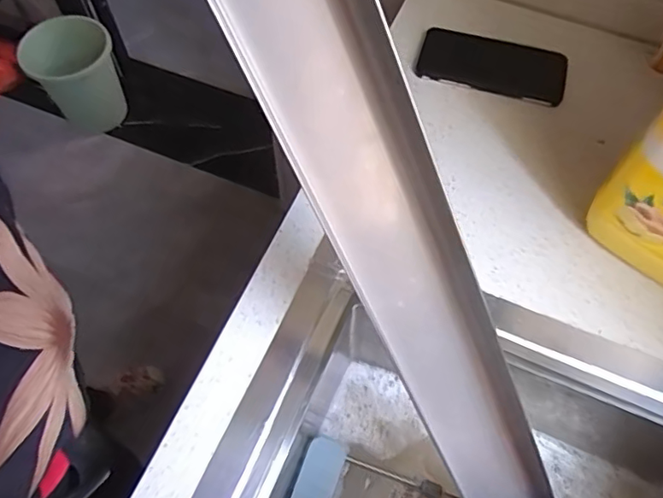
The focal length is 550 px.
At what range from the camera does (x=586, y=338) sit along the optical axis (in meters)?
0.493

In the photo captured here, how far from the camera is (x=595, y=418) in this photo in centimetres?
51.5

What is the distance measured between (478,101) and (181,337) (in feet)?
3.107

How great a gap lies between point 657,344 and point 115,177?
1383mm

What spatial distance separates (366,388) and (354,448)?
0.221 feet

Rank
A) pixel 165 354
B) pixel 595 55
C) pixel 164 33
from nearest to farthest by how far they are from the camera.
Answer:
pixel 595 55
pixel 165 354
pixel 164 33

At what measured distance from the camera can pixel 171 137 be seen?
1546mm

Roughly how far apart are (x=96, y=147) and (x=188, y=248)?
422 mm

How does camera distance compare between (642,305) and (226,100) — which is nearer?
(642,305)

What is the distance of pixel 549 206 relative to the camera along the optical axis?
1.824ft

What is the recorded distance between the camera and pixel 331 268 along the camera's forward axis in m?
0.516

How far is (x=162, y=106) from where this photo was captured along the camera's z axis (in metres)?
1.591

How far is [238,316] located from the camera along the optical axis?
0.497 metres

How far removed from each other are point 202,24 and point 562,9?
1.327 m

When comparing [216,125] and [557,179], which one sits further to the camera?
[216,125]

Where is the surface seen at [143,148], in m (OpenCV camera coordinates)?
(-0.528, -0.283, 1.542)

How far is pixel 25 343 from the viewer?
0.289m

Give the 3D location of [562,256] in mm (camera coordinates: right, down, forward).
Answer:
(223, 7, 531)

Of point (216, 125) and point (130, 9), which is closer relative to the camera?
point (216, 125)

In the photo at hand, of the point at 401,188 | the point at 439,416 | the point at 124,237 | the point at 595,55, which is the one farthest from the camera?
the point at 124,237

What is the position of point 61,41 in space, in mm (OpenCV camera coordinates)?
(-695, -533, 1409)

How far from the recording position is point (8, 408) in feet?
0.871

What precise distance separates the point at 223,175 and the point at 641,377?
1212mm
